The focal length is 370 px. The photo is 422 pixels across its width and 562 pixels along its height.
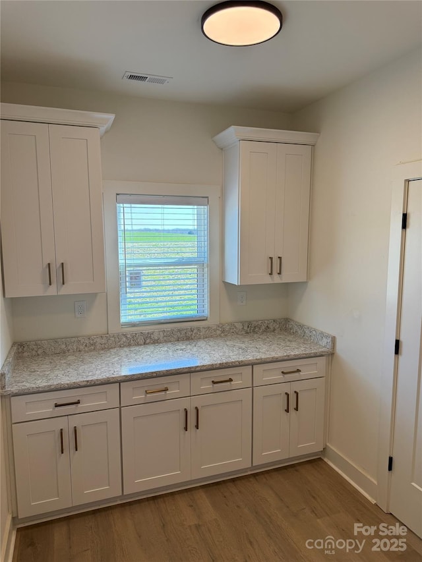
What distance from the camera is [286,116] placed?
319 cm

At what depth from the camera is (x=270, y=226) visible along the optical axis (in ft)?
9.38

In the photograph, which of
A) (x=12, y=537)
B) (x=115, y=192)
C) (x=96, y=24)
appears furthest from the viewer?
(x=115, y=192)

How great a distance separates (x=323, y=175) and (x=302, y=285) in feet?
2.95

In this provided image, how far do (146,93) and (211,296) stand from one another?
1601mm

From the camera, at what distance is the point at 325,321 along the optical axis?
288 cm

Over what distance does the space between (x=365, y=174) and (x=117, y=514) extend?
105 inches

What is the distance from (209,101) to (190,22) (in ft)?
3.62

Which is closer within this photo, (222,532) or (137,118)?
(222,532)

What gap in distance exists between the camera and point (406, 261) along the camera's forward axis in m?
2.14

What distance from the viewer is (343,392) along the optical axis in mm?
2711

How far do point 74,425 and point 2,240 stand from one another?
1181 millimetres

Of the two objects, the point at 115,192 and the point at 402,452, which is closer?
the point at 402,452

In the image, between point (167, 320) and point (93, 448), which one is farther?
point (167, 320)

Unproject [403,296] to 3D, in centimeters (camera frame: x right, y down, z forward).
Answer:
(112, 9, 216)

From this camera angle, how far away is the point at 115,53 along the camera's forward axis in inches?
80.8

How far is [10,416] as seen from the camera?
2.09m

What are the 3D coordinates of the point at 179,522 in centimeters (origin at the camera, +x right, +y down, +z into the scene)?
(-19, 146, 225)

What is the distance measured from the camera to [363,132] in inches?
95.4

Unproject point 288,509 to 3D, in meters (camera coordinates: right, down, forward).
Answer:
(0.49, 1.44, 2.36)

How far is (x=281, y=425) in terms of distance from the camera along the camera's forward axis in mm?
2732

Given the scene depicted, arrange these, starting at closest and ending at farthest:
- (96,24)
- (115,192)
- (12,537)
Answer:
1. (96,24)
2. (12,537)
3. (115,192)

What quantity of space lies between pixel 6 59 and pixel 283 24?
1.53 meters
